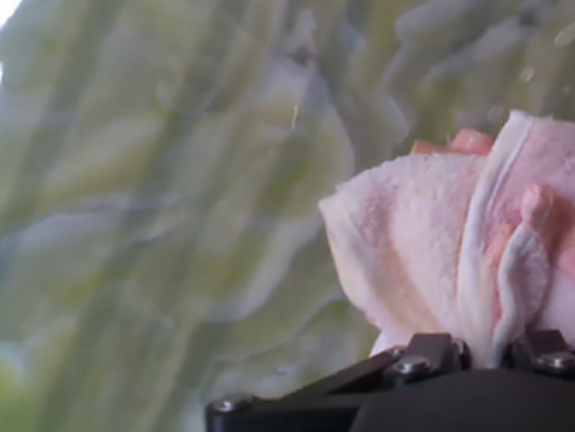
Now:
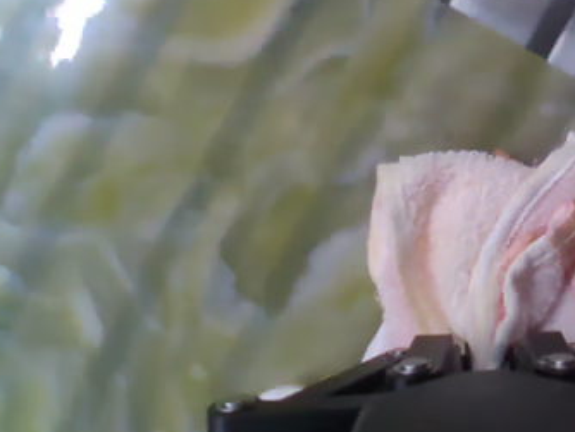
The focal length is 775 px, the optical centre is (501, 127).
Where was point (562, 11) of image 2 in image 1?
out of view
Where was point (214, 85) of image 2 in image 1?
out of view
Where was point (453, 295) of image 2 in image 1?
moved
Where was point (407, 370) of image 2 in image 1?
on the gripper
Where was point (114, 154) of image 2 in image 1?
out of view
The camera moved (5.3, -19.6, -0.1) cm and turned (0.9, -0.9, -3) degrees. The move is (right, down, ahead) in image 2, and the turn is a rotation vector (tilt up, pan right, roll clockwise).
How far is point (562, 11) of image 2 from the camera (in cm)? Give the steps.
In image 1: out of view, so can't triangulate
Depth ≈ 27.2 cm
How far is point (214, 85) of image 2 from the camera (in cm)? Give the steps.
In image 1: out of view, so can't triangulate
Depth ≈ 27.1 cm
